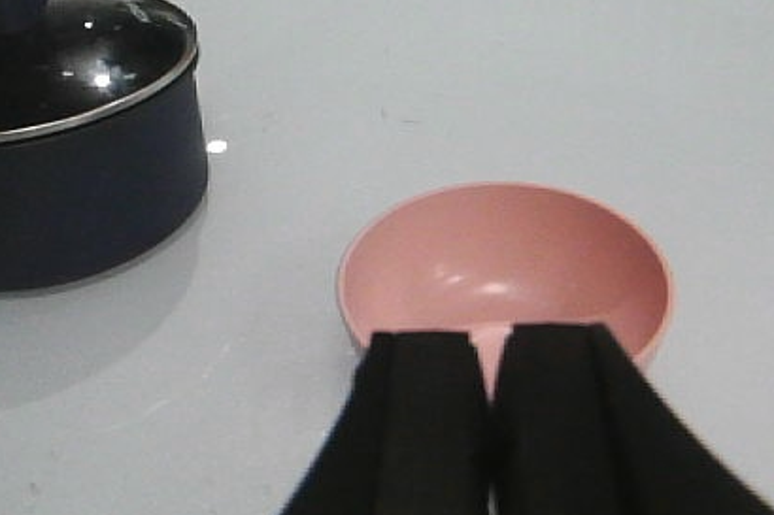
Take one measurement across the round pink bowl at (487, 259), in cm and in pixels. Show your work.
Physical size ≈ 13.6 cm
Edges: (342, 309), (661, 257)
Size in the image = √((661 − 342)² + (309 − 257)²) = 323 px
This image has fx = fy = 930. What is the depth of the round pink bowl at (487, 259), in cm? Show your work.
Distance from the camera = focal length × physical size ÷ size in the image = 930 × 13.6 ÷ 323 = 39.2 cm
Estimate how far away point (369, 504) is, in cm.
8.2
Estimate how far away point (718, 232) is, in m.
0.49
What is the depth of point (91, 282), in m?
0.46
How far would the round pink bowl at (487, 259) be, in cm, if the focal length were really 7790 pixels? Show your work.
Distance from the camera = focal length × physical size ÷ size in the image = 7790 × 13.6 ÷ 323 = 328.0 cm
